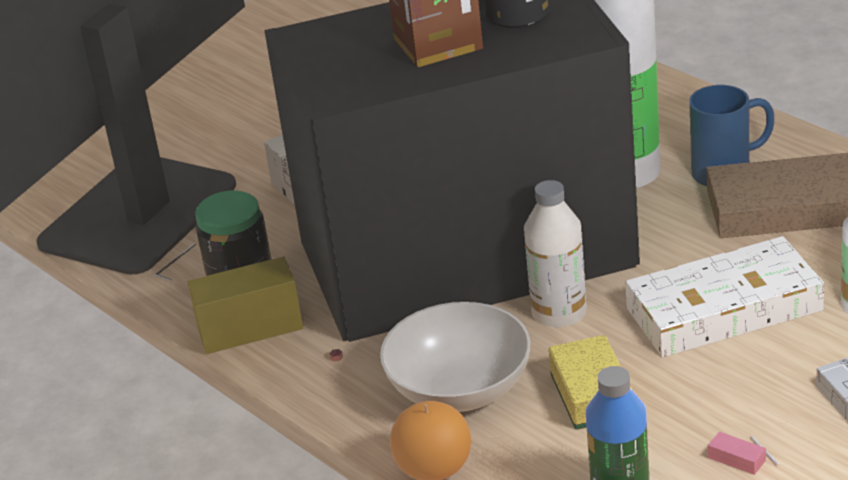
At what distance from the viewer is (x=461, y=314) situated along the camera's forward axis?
6.613 ft

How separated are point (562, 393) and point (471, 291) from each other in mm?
195

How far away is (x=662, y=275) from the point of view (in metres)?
2.037

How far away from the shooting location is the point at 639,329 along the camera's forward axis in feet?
6.649

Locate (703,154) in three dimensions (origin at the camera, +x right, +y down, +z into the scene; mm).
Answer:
(329, -101, 2212)

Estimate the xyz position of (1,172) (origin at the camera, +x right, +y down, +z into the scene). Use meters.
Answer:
(-0.464, -0.074, 2.068)

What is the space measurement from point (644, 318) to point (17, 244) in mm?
800

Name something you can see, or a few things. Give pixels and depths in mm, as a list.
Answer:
- bowl (456, 354): 2013 mm
- jar (231, 232): 2102 mm

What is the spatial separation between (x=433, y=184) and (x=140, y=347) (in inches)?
60.08

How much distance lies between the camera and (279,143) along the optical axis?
2.299 meters

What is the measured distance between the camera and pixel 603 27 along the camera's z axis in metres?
1.992

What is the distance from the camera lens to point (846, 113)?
148.90 inches

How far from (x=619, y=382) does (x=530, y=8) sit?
0.461 metres

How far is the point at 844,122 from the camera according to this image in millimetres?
3756

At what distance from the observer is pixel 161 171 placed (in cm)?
228.6

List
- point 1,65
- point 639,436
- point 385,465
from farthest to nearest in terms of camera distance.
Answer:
point 1,65, point 385,465, point 639,436

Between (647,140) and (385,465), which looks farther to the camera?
(647,140)

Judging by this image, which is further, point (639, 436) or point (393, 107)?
point (393, 107)
